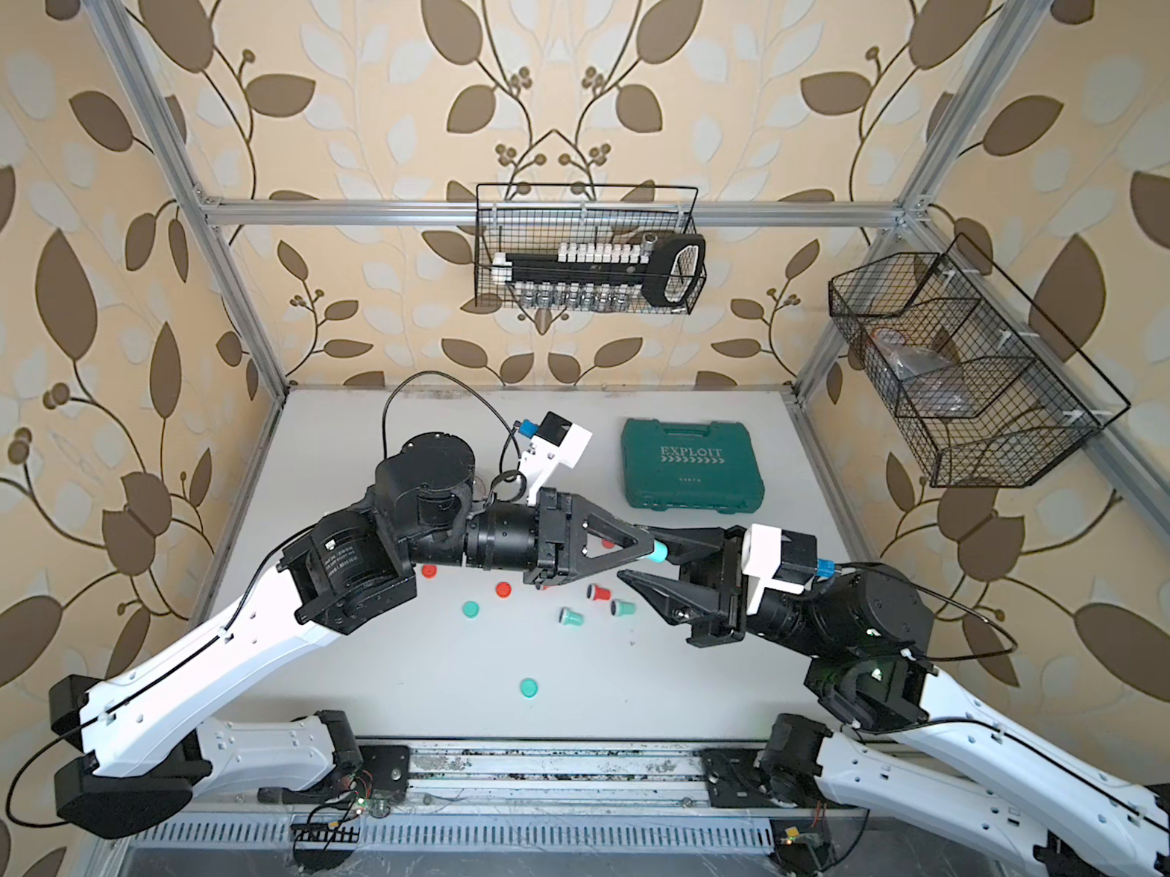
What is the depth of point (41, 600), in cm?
65.5
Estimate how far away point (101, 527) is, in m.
0.740
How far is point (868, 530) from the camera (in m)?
1.059
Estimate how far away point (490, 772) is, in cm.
76.9
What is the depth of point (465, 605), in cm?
91.7
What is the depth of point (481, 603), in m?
0.921
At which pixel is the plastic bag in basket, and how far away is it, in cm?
(930, 379), 70.7 cm
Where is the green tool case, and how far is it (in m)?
(714, 466), 1.038 m
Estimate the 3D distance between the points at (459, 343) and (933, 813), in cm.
100.3
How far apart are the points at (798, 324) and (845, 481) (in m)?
0.337
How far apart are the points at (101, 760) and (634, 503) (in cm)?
82.4
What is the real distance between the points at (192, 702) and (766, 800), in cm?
72.5
